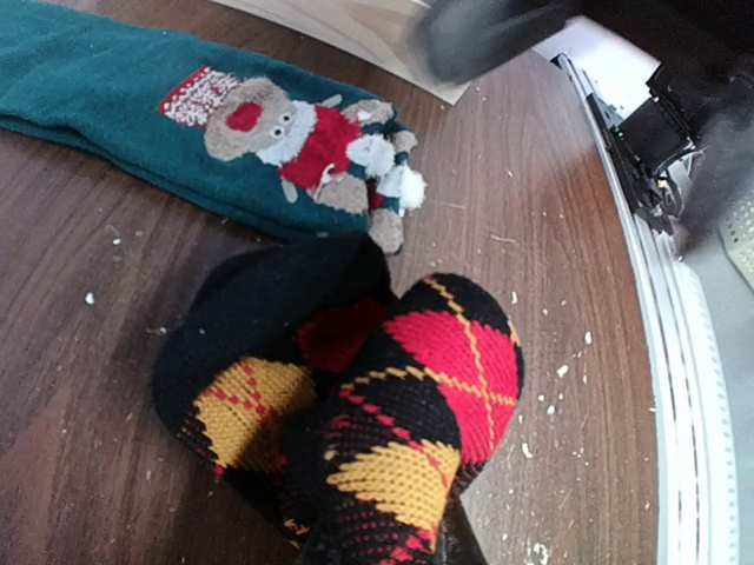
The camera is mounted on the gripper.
Operator: The gripper must shift which way to line up with the dark teal sock at 143,131, left or right?
Robot: That's left.
Operator: If the gripper moves 10 centimetres in the direction it points, is it still short of the dark teal sock at 143,131, or not?
Robot: No.
Operator: how much to nudge the hand left or right for the black argyle sock at 377,412
(Unit: centimeters)
Robot: Estimate: 0.3 centimetres to the left.
